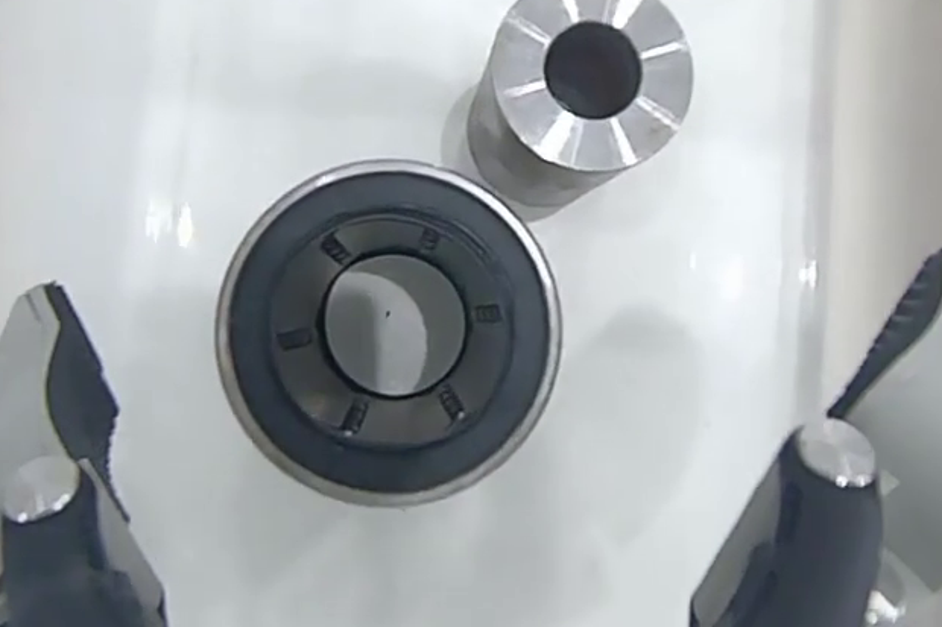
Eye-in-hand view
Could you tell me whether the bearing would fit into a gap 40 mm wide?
no
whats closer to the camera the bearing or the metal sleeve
the bearing
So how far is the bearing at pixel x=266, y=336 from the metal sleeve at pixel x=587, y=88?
73 mm
